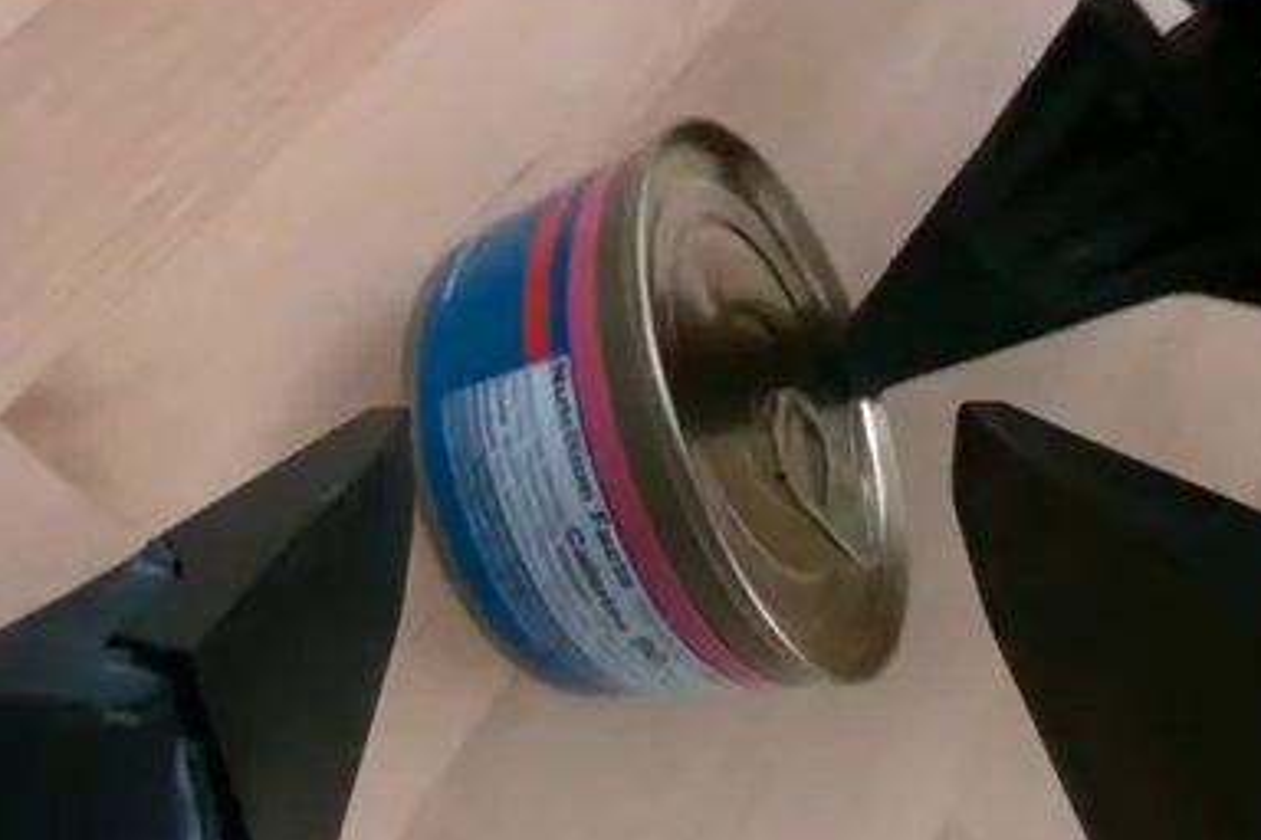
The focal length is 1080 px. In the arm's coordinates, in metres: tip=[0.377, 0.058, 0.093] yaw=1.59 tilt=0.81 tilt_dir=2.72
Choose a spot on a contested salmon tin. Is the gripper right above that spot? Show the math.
Contested salmon tin: pixel (651, 431)
Going straight down, the gripper lands at: (427, 548)
Offset right in the image ≈ 0.018 m
Offset up in the image ≈ 0.012 m
Image right, in the arm's axes = (cos(yaw), sin(yaw)) = (cos(1.59), sin(1.59)) = (-0.019, 1.000)
Image up, in the arm's axes = (-sin(yaw), cos(yaw)) = (-1.000, -0.019)
Move = offset right × image right + offset up × image up = 0.018 × (-0.019, 1.000) + 0.012 × (-1.000, -0.019) = (-0.012, 0.018) m
New position = tip + move = (0.377, 0.058) + (-0.012, 0.018) = (0.365, 0.076) m
Distance to move = √((-0.012)² + 0.018²) = 0.022 m
Lined up (within 0.02 m)? 0.022 ≥ 0.02, so no
